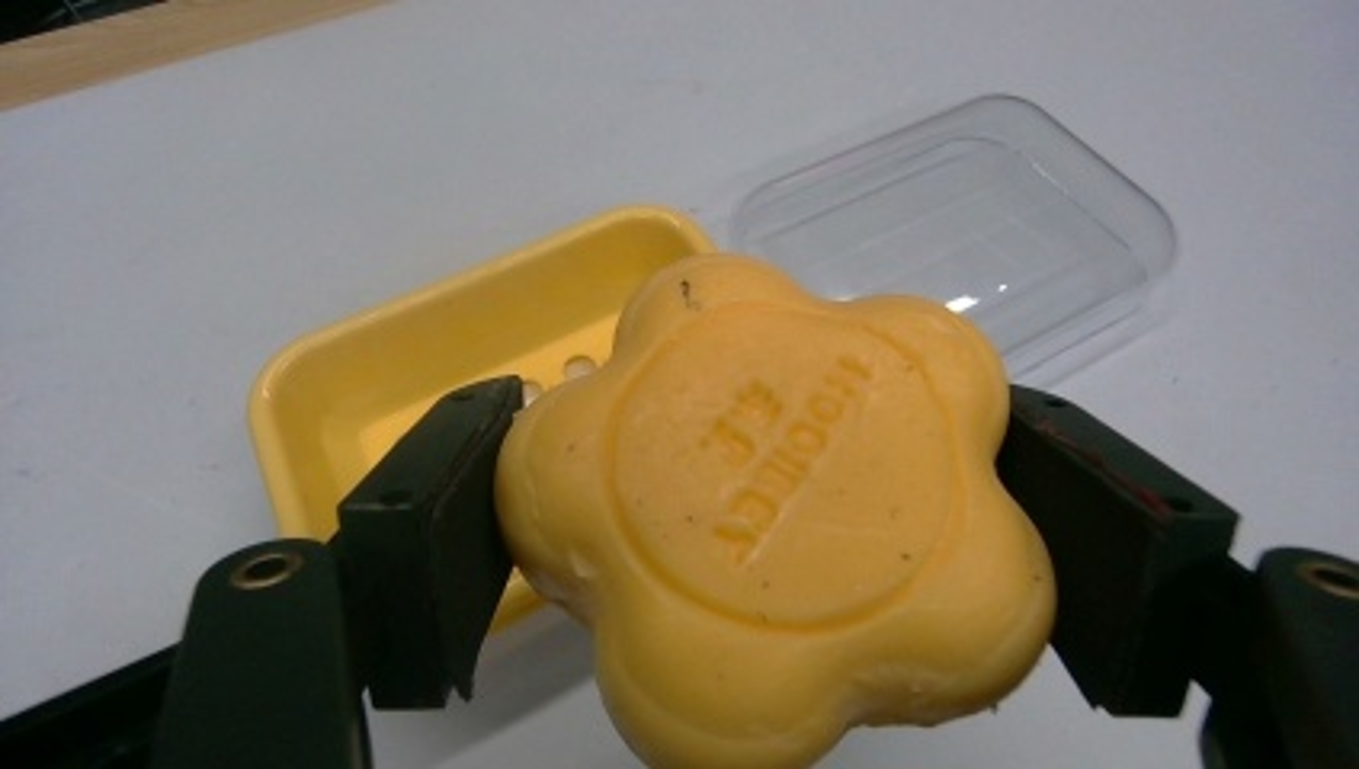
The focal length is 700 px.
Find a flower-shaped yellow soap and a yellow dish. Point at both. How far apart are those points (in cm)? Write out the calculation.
Flower-shaped yellow soap: pixel (761, 517), depth ~ 6.7 cm
Yellow dish: pixel (517, 315), depth ~ 20.2 cm
Gap in the image plane ~ 6.4 cm
Depth gap = 20.2 - 6.7 = 13.5 cm
Total distance = sqrt(gap in the image plane**2 + depth gap**2) = sqrt(6.4**2 + 13.5**2) = 14.9 cm
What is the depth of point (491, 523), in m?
0.081
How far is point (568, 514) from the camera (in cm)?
7.0
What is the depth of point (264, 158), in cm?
26.5
